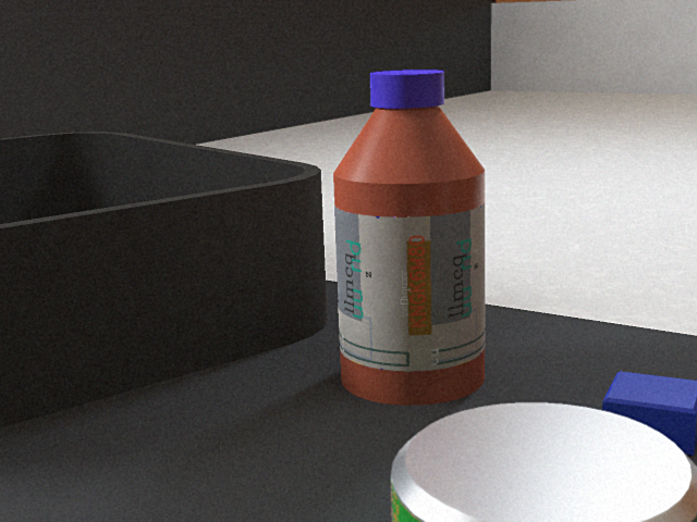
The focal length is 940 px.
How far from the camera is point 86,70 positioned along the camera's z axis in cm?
107.4

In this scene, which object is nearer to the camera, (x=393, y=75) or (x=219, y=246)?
(x=393, y=75)

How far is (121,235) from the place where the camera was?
0.397 meters

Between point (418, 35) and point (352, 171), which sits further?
point (418, 35)

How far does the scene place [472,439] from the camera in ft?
0.894

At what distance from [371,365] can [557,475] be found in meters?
0.146

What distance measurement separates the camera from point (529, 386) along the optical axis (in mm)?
400

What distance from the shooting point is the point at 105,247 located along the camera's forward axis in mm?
393

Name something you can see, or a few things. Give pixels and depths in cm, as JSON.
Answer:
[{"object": "block", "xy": [660, 406], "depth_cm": 33.2}, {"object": "bottle", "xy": [410, 249], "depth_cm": 36.9}]

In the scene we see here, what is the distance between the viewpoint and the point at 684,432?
0.330 m

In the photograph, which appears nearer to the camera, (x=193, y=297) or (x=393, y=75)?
(x=393, y=75)

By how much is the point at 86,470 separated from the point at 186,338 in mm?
97

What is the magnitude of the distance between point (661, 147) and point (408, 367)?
0.788m

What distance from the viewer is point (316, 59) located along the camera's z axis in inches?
56.20

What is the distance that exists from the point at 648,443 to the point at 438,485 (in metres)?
0.065

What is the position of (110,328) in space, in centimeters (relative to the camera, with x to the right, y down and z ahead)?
(-10.1, 2.9, 40.1)

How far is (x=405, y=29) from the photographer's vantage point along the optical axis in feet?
5.346

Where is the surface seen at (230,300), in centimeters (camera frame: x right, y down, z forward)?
(-5.5, 1.8, 43.7)
